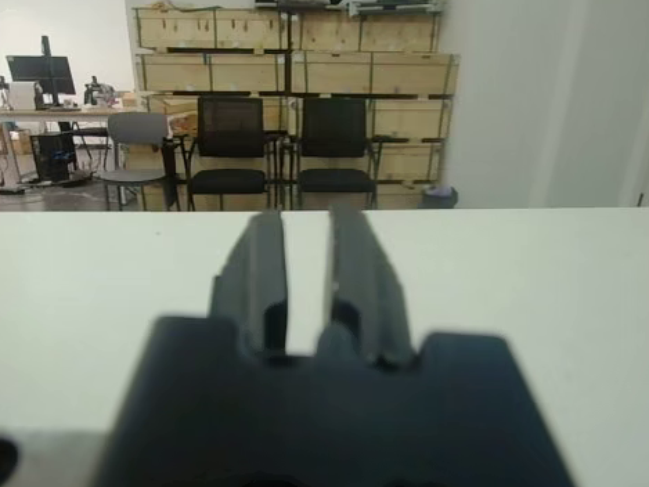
[request] Depth estimate for pixel (566, 179), please. Measure in metres.
[reply] 2.74
[request] Report the depth value at pixel (548, 13). Measure in metres.
[reply] 2.57
[request] How far does pixel (446, 144) lie from the point of view of this shot? Measure in metres.
[reply] 2.93
[request] Which is closer to where the photo was taken from, pixel (609, 53) or pixel (76, 255)?
[reply] pixel (76, 255)
[request] How far off is pixel (454, 139) from whoever took this picture? Measure in metres.
[reply] 2.85
